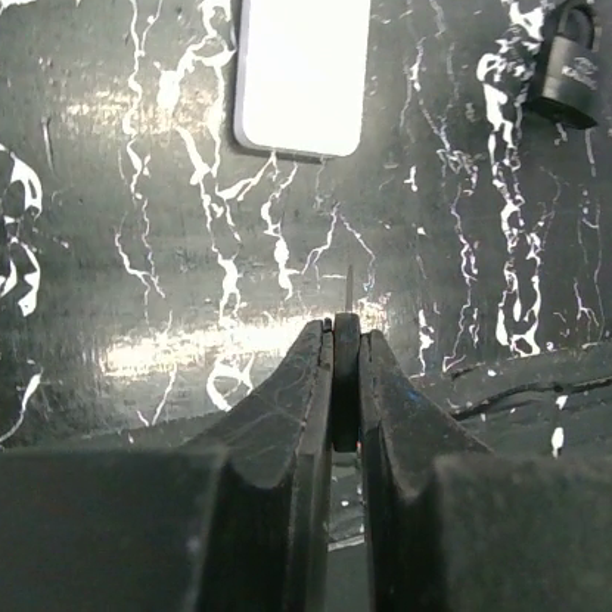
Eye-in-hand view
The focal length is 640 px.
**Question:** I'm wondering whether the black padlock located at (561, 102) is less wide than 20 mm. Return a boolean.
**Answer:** False

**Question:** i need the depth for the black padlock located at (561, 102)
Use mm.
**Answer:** From the lens, the black padlock located at (561, 102) is about 433 mm away.

